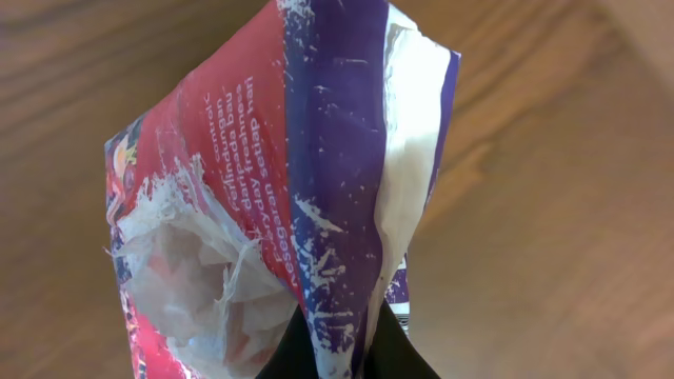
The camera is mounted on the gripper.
depth at the spot at pixel (94, 170)	20.9 centimeters.
the spot at pixel (39, 132) distance from lens	20.7 centimeters.
the spot at pixel (429, 241) camera depth	23.4 centimeters.
the spot at pixel (447, 362) range from camera	22.8 centimeters.
the spot at pixel (34, 128) camera distance	20.7 centimeters.
closer to viewer the spot at pixel (48, 353) vs the spot at pixel (278, 358)	The spot at pixel (278, 358).
line length the spot at pixel (48, 353) to the spot at pixel (429, 241)	24.1 centimeters.
